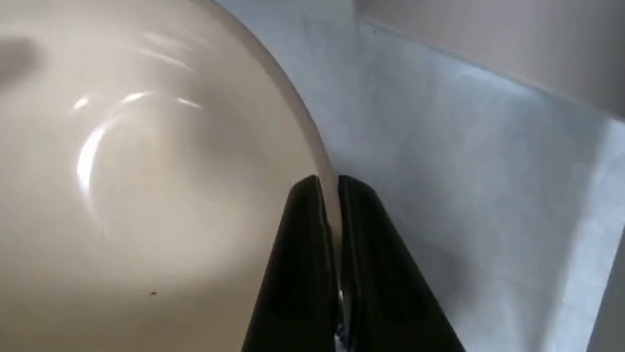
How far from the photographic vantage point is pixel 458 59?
62.3cm

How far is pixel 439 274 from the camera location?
2.197 feet

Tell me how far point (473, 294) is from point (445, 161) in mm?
209

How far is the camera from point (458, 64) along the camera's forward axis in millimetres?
651

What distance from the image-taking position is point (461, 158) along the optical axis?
2.162ft

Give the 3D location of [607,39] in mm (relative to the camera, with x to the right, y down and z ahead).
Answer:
(363, -168, 553)

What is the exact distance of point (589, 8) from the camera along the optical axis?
0.552 meters

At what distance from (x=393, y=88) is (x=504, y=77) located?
152 mm

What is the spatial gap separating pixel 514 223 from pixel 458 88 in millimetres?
219

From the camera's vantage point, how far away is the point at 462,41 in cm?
61.6

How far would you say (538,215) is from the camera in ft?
2.134

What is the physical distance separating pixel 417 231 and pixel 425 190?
2.54 inches

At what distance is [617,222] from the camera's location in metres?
0.638

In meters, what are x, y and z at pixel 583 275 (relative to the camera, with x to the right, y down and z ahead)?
(0.401, 0.148, 0.645)
